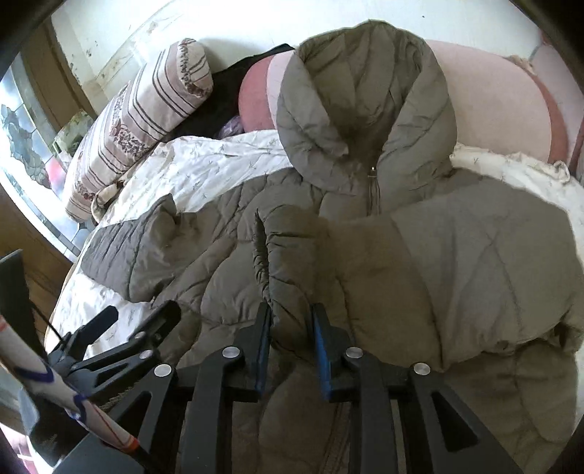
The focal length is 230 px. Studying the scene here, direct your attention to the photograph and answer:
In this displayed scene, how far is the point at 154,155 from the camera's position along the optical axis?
50.5 cm

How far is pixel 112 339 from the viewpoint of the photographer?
0.832 feet

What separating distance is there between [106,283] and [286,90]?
1.437ft

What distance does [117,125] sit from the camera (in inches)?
15.97

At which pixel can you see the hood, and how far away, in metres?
(365, 102), 0.282 metres

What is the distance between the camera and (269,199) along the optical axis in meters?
0.28

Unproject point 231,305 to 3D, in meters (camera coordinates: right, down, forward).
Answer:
(-0.054, 0.050, 0.207)

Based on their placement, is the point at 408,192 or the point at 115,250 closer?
the point at 408,192

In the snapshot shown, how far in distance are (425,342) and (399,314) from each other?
0.104ft

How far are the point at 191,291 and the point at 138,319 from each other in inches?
5.06

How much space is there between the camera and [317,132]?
0.27m

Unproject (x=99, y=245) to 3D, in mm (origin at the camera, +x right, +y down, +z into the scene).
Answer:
(-458, -16, 404)

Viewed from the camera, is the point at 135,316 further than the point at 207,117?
No

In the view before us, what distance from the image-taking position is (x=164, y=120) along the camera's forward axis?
44.5 cm

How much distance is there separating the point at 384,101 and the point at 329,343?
0.36 metres

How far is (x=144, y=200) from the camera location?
0.47m

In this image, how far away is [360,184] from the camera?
0.26 metres

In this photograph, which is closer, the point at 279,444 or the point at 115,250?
the point at 279,444
